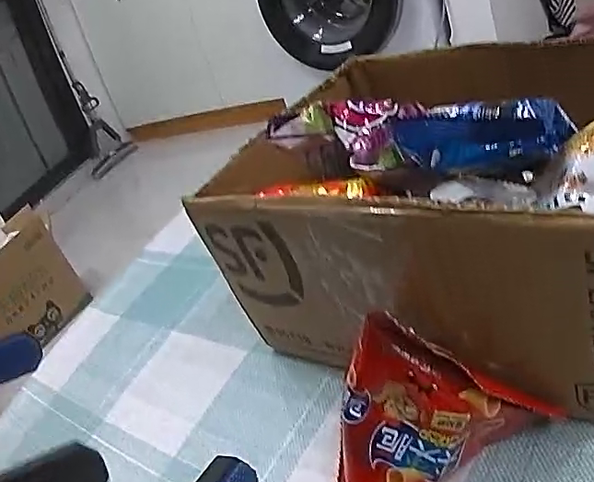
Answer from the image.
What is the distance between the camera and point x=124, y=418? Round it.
0.35 m
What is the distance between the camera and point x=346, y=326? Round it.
0.27 m
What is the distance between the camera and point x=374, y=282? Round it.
0.23 m
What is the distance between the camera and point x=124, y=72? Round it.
2.70 m
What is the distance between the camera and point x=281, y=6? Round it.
1.76 m
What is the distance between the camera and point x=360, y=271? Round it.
0.23 m
